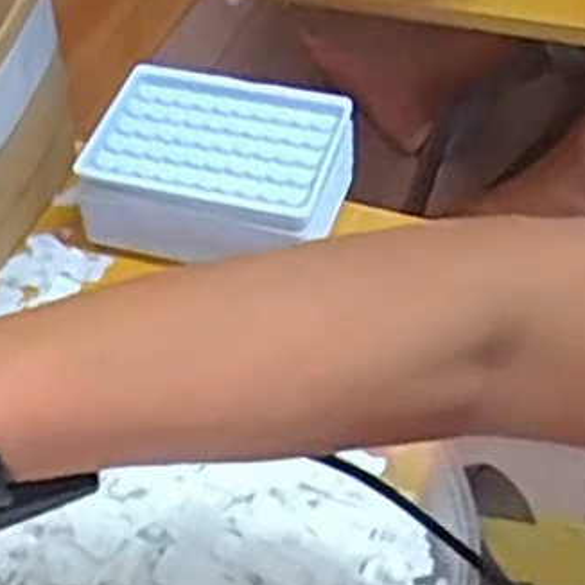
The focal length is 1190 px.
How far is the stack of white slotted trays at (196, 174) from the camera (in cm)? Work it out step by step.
Edges: (73, 165), (355, 165)
Real span: about 15.7 cm
Span in the image = 355 - 73 = 282 px
Distance from the camera = focal length * real span / span in the image = 1190 * 15.7 / 282 = 66.3 cm
